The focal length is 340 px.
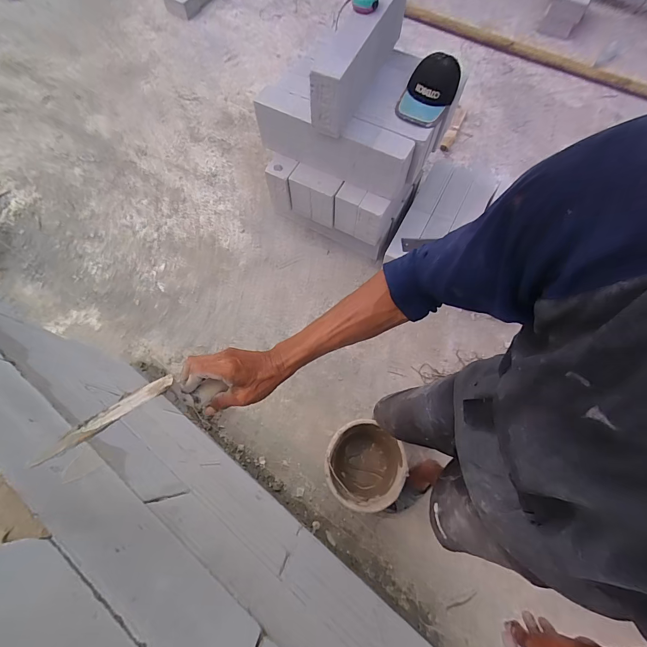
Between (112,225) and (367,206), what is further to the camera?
(112,225)

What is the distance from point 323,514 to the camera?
1.302 metres

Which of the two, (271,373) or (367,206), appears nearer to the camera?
(271,373)

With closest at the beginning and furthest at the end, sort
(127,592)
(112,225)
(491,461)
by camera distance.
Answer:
(127,592)
(491,461)
(112,225)

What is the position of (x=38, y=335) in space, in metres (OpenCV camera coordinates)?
(-0.728, 0.030, 0.882)

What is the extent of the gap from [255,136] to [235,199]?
497 millimetres

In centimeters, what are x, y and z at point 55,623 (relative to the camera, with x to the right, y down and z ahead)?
(-20.6, 23.1, 26.5)

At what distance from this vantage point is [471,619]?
1.202 metres

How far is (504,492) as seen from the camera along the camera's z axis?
0.445m

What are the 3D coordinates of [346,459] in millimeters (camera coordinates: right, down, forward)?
(92, 549, 1388)

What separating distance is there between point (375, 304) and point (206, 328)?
1.304 meters

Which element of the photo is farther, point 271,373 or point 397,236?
point 397,236

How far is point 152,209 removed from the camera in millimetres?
1920

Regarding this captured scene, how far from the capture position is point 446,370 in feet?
4.972

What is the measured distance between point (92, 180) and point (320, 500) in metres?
2.182

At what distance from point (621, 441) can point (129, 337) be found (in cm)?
176.3

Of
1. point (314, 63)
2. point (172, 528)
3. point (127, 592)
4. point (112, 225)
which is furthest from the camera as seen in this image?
point (112, 225)

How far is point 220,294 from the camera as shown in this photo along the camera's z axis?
1679 mm

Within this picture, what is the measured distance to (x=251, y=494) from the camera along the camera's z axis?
1098mm

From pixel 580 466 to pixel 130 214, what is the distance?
7.199 ft

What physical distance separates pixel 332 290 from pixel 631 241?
4.787ft

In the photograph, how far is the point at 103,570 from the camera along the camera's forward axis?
352 millimetres

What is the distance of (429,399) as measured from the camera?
2.238 feet
